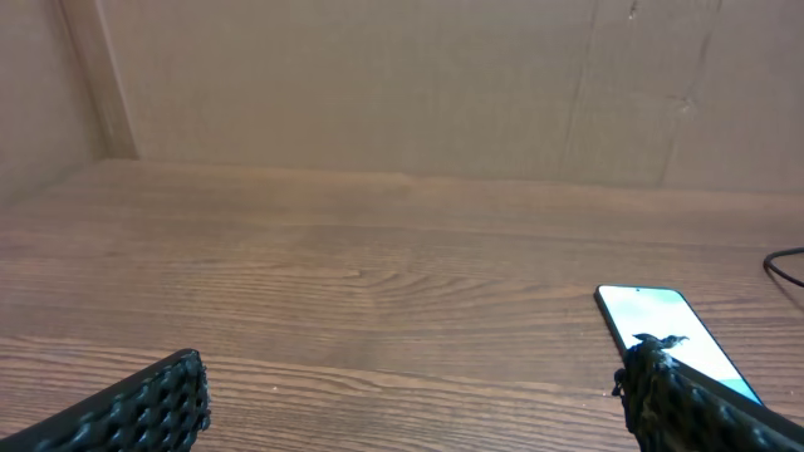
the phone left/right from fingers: Right by 209 mm
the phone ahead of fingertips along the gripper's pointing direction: 215 mm
